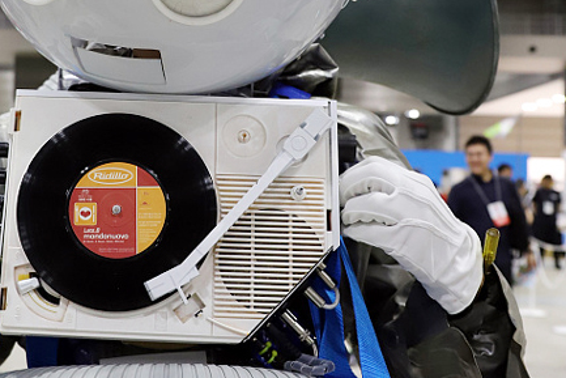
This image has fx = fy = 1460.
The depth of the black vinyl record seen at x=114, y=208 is 1.3 meters.
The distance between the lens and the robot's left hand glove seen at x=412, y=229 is 1.3 meters.
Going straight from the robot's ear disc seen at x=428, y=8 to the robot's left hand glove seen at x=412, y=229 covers 0.4 meters.
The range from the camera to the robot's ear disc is 1.6 meters.
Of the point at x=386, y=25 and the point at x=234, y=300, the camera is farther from the point at x=386, y=25.
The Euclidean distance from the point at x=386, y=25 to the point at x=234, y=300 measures 0.5 meters.
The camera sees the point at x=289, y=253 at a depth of 1.3 meters.
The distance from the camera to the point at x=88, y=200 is 1.3 meters.
